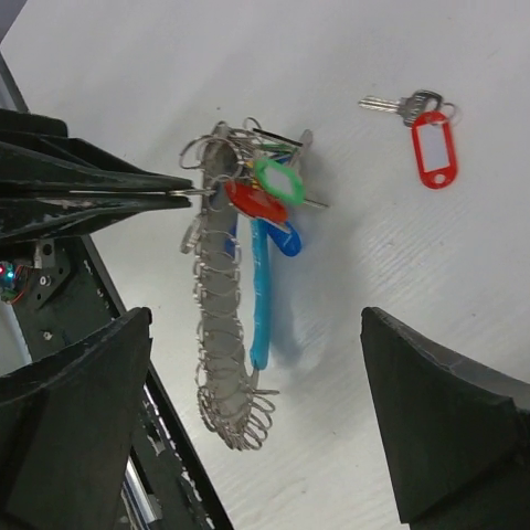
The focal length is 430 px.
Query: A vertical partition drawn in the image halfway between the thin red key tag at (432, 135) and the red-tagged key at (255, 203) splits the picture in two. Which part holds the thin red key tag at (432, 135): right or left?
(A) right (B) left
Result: (A)
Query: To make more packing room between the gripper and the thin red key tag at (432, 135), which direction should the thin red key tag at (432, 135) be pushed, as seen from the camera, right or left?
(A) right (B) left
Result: (A)
